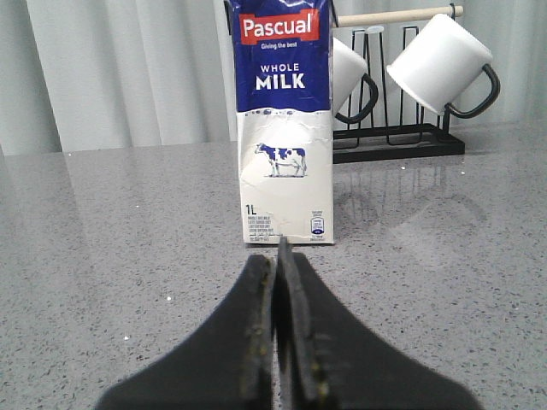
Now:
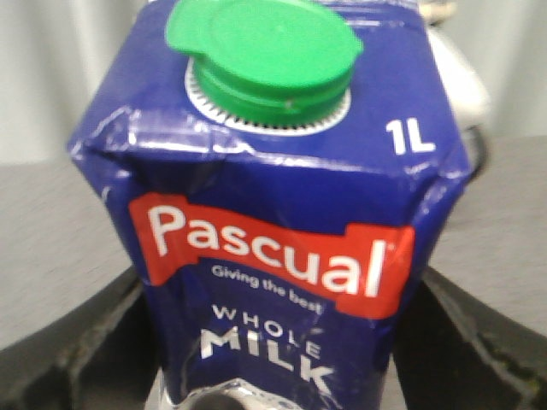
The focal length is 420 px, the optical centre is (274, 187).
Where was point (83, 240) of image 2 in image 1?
[230, 168]
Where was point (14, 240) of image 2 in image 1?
[189, 170]
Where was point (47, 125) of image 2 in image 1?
[197, 123]
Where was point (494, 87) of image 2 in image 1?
[520, 80]
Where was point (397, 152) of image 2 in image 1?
out of view
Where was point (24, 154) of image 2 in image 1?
[181, 143]
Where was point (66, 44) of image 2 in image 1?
[214, 68]
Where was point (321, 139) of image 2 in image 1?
out of view
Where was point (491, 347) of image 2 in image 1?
on the gripper
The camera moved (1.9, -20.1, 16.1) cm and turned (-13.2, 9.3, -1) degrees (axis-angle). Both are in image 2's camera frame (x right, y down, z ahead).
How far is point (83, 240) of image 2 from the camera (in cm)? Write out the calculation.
Same point in image 1: (230, 168)
Lens distortion: small
Corrected for the turn = (230, 168) rotated by (13.2, -9.3, 1) degrees = (157, 64)
Shift in y = 64 - 240 = -176 px
Pixels from centre = 64 - 187 = -123 px
Depth = (focal length * move down - pixels from centre * move ahead) / shift = (420 * (-20.1) - (-123) * 16.1) / (-176) = (-8442 - (-1980.3)) / (-176) = -6461.7 / (-176) = 36.7 cm
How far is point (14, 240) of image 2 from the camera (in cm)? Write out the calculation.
Same point in image 1: (189, 170)
Lens distortion: small
Corrected for the turn = (189, 170) rotated by (13.2, -9.3, 1) degrees = (111, 65)
Shift in y = 65 - 240 = -175 px
Pixels from centre = 65 - 187 = -122 px
Depth = (focal length * move down - pixels from centre * move ahead) / shift = (420 * (-20.1) - (-122) * 16.1) / (-175) = (-8442 - (-1964.2)) / (-175) = -6477.8 / (-175) = 37.0 cm
